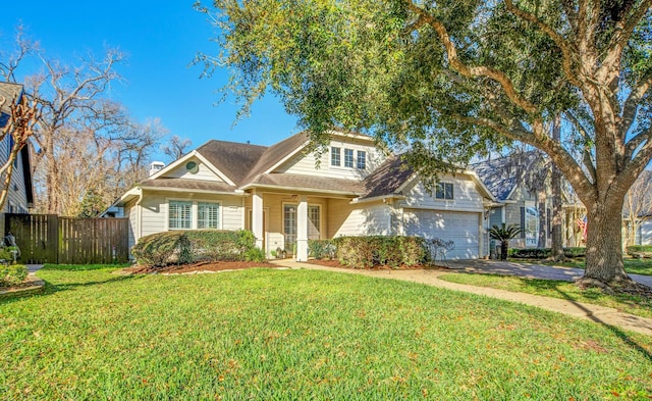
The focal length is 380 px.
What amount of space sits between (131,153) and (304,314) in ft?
115

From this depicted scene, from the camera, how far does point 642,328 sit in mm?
5711

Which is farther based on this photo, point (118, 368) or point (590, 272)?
point (590, 272)

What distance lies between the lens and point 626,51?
378 inches

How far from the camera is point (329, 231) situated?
61.4ft

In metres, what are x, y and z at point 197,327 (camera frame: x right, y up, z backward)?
(-1.79, -1.75, -5.20)

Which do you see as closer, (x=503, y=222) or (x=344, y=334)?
(x=344, y=334)

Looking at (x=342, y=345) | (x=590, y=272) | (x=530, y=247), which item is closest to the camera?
(x=342, y=345)

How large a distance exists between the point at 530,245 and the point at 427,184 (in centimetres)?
1547

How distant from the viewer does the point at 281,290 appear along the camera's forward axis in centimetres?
790

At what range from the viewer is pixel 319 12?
295 inches

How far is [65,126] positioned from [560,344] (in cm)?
3301

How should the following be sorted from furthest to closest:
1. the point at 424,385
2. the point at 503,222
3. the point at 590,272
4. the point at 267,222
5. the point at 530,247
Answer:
the point at 530,247 → the point at 503,222 → the point at 267,222 → the point at 590,272 → the point at 424,385

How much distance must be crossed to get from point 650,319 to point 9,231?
19.1 m

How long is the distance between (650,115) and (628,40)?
3.44 m

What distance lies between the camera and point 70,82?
27.9m

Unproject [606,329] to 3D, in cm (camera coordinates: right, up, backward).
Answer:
(416, -190, -557)

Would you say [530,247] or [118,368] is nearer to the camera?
[118,368]

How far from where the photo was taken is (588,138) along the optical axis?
1078 centimetres

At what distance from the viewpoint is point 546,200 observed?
2383 cm

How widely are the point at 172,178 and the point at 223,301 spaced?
386 inches

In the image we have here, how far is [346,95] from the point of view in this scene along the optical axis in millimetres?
8984

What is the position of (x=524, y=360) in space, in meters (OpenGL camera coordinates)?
(2.23, -1.80, -4.23)
